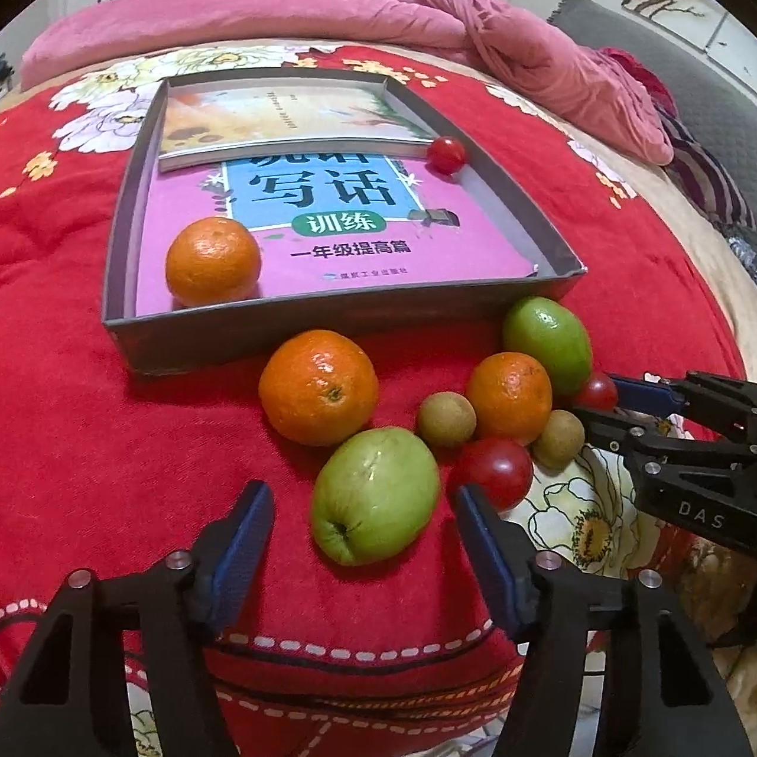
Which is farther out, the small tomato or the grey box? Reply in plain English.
The small tomato sits farther back.
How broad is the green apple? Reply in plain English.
Somewhere near 1.9 inches.
